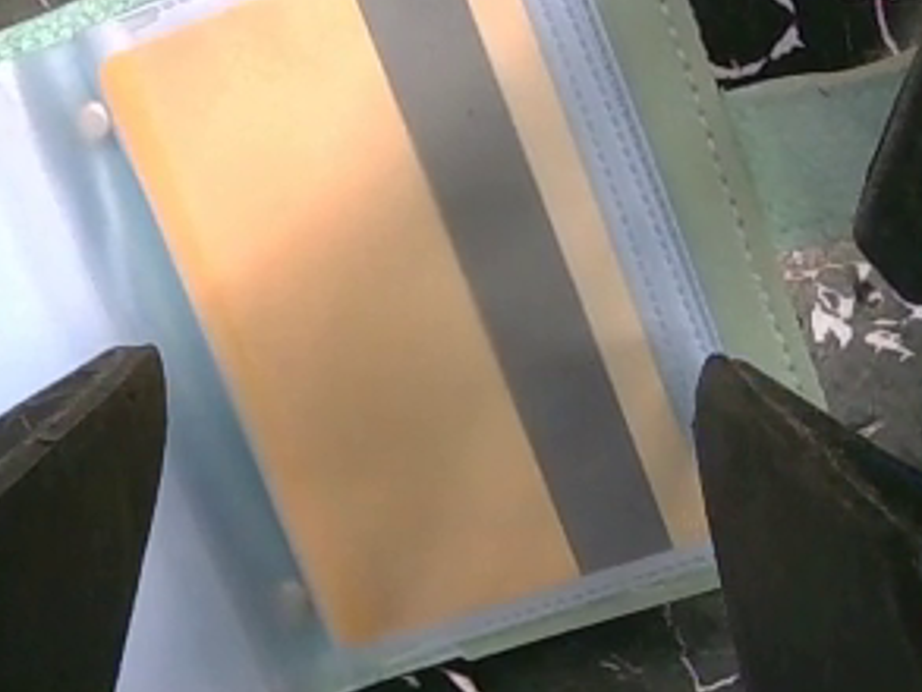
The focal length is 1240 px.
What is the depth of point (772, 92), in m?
0.172
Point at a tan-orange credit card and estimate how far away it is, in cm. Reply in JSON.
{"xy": [350, 146], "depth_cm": 16.4}
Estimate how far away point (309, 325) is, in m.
0.166
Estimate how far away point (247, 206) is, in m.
0.165
